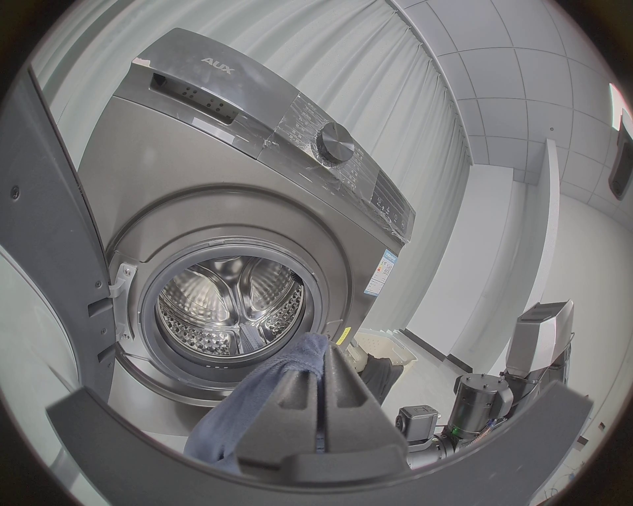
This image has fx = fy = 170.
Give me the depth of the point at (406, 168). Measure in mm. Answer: approx. 1131 millimeters
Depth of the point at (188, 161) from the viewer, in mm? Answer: approx. 150 millimeters
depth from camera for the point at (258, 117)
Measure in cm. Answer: approx. 16.1 centimeters
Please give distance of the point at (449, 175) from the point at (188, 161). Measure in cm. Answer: approx. 239.2 centimeters
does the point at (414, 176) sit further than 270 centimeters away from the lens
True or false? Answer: false
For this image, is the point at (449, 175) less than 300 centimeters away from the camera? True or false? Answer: true
